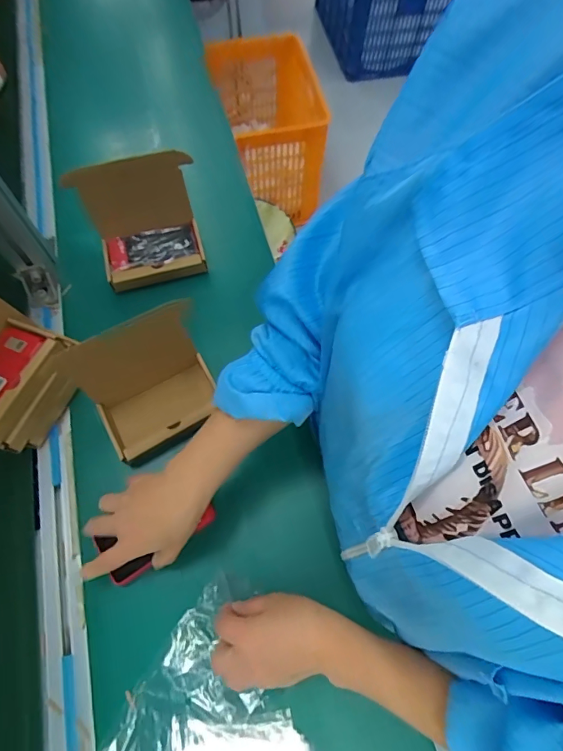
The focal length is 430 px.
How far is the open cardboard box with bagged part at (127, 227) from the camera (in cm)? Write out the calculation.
Edge pixels: (61, 185), (192, 157)
Real size ≈ 17.5 cm
Apparent size = sqrt((192 - 61)^2 + (185 - 157)^2) = 134 px
Distance = focal length * real size / apparent size = 430 * 17.5 / 134 = 56.2 cm
